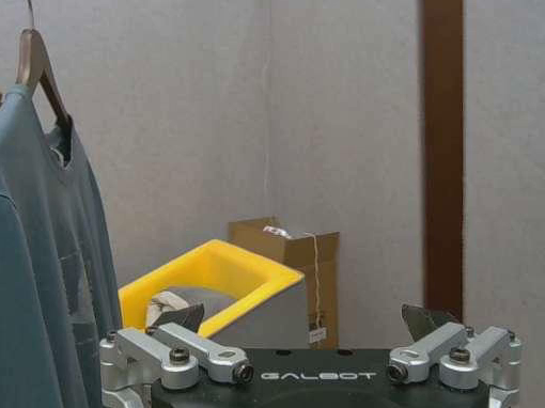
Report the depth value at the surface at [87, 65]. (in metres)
approx. 1.921m
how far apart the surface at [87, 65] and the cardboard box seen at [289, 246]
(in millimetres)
approx. 1224mm
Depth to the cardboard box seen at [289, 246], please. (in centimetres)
approx. 183.7cm
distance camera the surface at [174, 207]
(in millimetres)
approx. 2167mm
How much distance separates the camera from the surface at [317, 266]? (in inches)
approx. 76.2in
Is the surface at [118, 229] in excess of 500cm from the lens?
nope
